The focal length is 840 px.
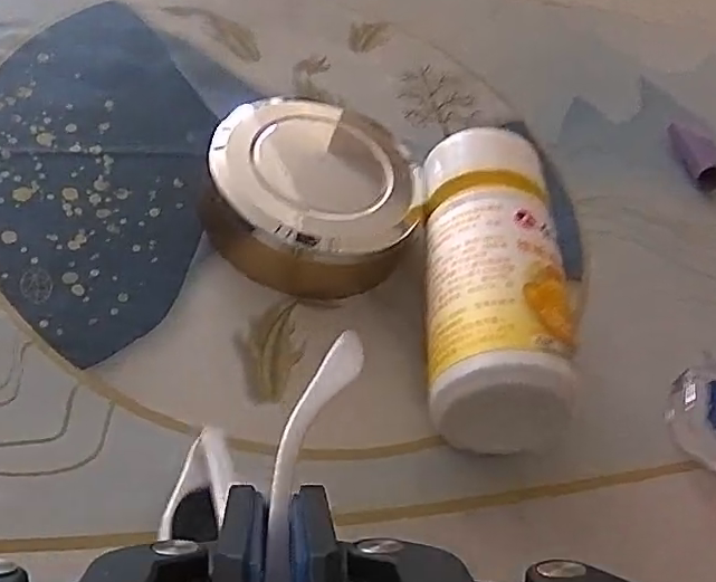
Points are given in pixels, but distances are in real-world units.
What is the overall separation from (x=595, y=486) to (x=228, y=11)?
25.5cm

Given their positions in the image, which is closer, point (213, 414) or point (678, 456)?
point (213, 414)

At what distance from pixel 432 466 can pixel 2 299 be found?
0.139m

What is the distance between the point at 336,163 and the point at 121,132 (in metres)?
0.082

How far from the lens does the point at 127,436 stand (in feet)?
0.730

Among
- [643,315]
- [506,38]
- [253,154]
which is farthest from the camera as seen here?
[506,38]

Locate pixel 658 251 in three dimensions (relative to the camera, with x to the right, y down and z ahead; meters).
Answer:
(0.130, -0.017, 0.346)

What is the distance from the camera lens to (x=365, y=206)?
272 mm

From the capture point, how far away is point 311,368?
0.256 metres

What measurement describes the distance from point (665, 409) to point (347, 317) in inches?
4.83

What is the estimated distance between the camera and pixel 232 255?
269 mm

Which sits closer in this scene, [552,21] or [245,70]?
[245,70]

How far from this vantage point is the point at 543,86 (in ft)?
1.312

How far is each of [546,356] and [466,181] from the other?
0.073m

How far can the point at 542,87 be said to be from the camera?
399 millimetres

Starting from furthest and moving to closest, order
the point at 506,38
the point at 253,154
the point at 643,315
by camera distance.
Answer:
1. the point at 506,38
2. the point at 643,315
3. the point at 253,154

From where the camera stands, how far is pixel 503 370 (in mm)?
224

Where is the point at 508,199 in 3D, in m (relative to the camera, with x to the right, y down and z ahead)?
(0.048, -0.029, 0.264)

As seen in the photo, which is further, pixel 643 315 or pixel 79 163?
pixel 643 315

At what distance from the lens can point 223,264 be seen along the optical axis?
27.1 cm

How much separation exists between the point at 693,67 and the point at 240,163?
0.333 meters

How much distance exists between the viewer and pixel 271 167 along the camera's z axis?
10.70 inches

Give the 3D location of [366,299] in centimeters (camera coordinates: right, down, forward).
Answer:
(0.3, 0.3, 28.0)
